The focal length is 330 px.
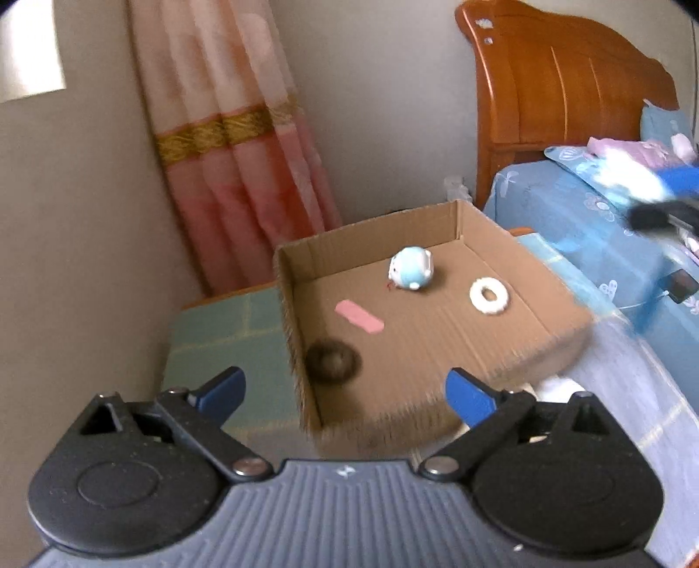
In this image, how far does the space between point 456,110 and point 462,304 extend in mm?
971

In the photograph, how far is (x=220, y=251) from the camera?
0.653 m

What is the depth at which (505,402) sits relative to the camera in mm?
86

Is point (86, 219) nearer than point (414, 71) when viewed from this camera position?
Yes

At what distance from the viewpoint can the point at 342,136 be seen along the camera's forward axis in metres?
0.974

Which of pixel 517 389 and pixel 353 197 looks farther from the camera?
pixel 353 197

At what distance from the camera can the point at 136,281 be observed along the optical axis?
38.2 centimetres

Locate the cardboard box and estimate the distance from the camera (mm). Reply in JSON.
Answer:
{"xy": [441, 344], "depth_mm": 306}

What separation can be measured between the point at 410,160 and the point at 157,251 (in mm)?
912

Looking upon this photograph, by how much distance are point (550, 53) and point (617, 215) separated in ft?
2.175

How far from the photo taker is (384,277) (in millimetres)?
404

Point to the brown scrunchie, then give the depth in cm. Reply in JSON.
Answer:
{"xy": [333, 361], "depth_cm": 29.9}

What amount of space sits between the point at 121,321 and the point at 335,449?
0.292 metres

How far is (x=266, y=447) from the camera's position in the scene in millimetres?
266

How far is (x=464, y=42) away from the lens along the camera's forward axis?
2.690 feet

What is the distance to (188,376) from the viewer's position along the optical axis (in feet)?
1.116

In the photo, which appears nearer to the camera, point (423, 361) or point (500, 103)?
point (423, 361)

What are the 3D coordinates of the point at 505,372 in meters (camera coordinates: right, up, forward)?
(0.116, -0.057, 0.210)

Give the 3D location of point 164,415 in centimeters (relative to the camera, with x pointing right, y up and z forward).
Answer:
(-5.1, -3.4, 7.7)
